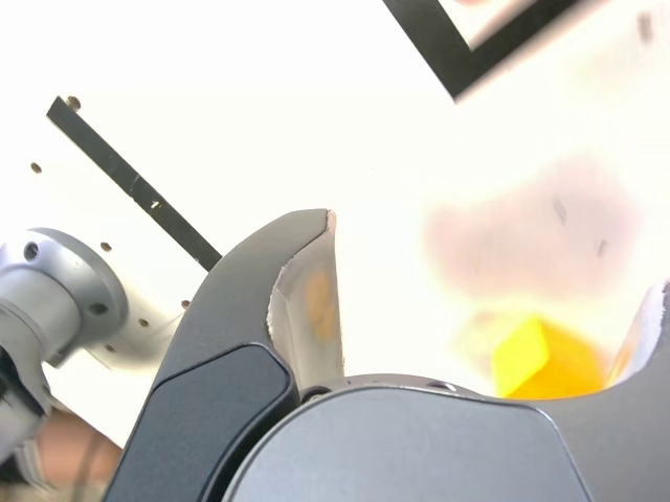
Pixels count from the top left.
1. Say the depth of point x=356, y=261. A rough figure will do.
25 centimeters.
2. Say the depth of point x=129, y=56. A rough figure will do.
22 centimeters.
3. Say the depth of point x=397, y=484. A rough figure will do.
5 centimeters.
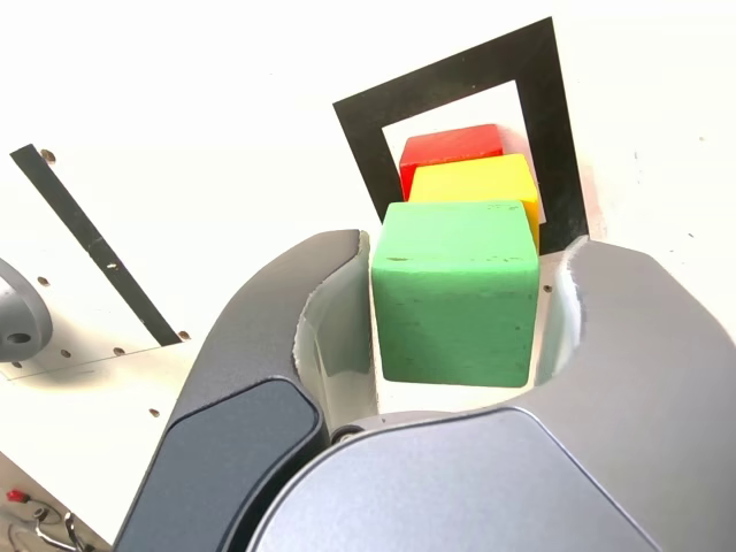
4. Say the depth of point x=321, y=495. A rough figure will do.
5 centimeters.
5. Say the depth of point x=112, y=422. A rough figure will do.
39 centimeters.
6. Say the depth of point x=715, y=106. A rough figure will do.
18 centimeters.
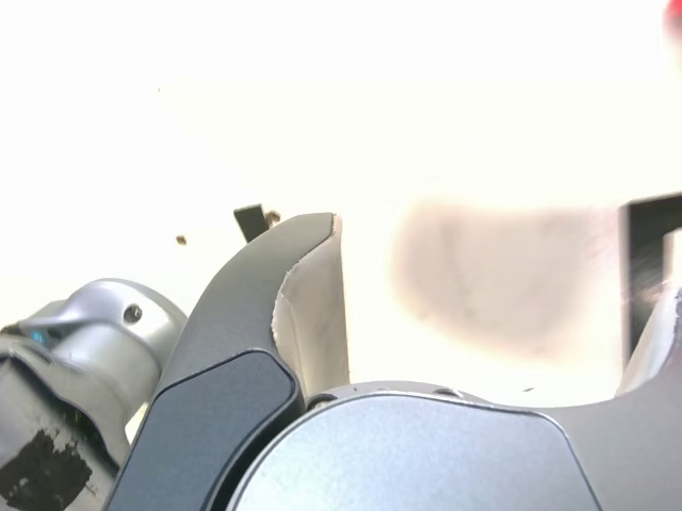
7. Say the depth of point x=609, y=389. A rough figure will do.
24 centimeters.
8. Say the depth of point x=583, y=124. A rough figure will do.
18 centimeters.
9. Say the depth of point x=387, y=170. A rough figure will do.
20 centimeters.
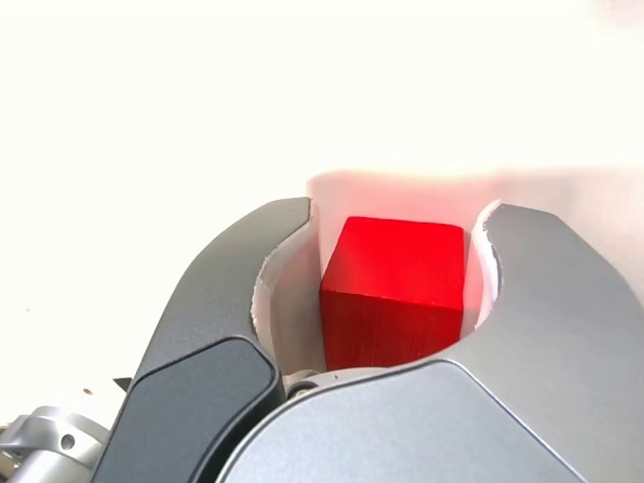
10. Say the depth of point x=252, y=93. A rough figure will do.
13 centimeters.
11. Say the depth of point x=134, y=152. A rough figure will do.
16 centimeters.
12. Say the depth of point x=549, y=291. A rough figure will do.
7 centimeters.
